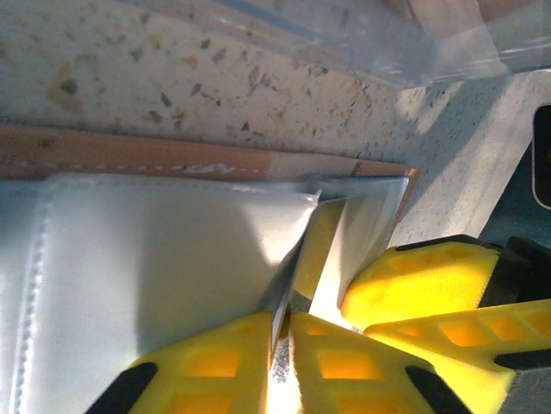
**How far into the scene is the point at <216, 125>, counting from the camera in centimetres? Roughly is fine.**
6

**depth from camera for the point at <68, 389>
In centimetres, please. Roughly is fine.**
6

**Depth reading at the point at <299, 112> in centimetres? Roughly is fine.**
8

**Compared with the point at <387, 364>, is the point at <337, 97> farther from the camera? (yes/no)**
Yes

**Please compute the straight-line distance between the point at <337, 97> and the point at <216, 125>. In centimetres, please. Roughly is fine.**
4

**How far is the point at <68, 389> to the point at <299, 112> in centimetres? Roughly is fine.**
7

